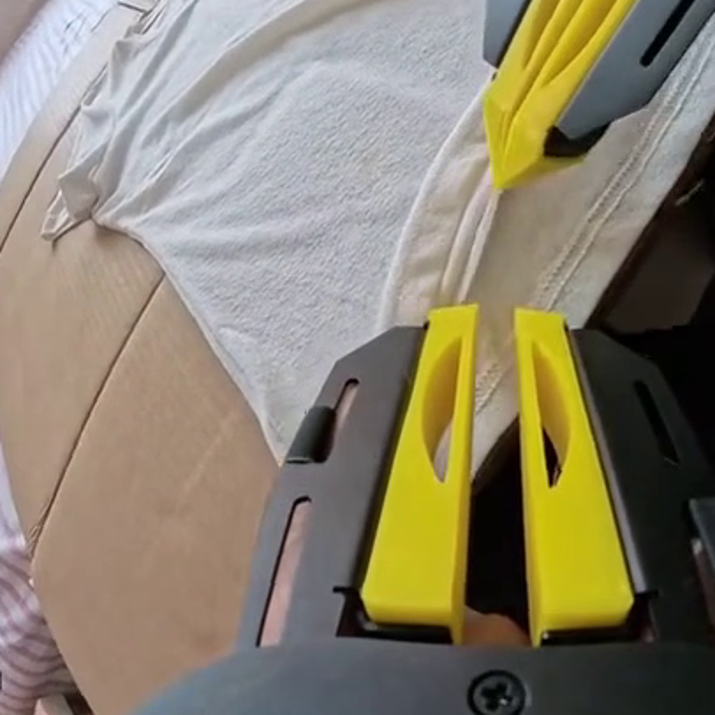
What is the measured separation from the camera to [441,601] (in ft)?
0.212

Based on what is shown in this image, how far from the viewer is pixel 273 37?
1.347ft

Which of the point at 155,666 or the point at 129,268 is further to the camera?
the point at 129,268

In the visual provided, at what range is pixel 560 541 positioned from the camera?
0.068 m

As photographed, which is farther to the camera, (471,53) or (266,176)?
(266,176)

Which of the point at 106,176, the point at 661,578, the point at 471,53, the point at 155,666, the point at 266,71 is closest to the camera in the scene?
the point at 661,578

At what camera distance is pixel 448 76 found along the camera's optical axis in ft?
0.937

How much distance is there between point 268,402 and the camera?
0.306m

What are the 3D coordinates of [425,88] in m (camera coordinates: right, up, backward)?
(0.038, 0.174, -0.293)

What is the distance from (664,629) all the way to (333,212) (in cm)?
29.2

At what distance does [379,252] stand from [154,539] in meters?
0.267

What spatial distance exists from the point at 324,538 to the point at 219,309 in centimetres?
29.6

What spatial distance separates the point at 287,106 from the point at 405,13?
117 millimetres

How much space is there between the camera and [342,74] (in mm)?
340

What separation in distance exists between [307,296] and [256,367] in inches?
2.20

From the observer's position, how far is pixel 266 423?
0.303 metres

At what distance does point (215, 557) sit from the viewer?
1.035 feet

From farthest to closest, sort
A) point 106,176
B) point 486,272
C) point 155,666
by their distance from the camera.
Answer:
point 106,176
point 155,666
point 486,272

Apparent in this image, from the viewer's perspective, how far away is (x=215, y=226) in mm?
375

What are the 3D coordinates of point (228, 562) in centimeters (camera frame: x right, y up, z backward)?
(-8.8, -13.1, -30.9)

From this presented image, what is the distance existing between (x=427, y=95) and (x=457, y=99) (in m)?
0.023

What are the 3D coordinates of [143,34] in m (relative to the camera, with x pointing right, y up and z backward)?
(-0.355, 0.469, -0.640)

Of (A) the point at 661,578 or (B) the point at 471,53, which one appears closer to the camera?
(A) the point at 661,578
